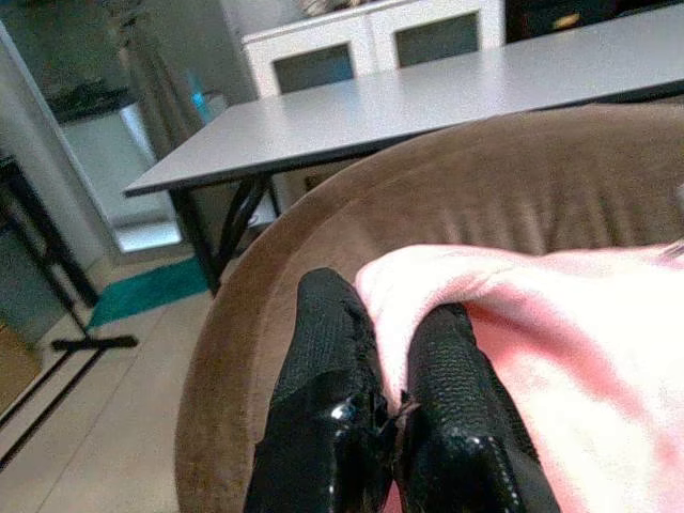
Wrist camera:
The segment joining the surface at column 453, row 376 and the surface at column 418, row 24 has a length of one thousand two hundred seventeen millimetres.
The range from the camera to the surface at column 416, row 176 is five hundred twenty-six millimetres.
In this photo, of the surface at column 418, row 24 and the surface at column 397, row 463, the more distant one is the surface at column 418, row 24.
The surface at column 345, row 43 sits one thousand one hundred thirty-six millimetres from the camera.
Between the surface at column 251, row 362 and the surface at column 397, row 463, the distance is three hundred fifty-four millimetres.
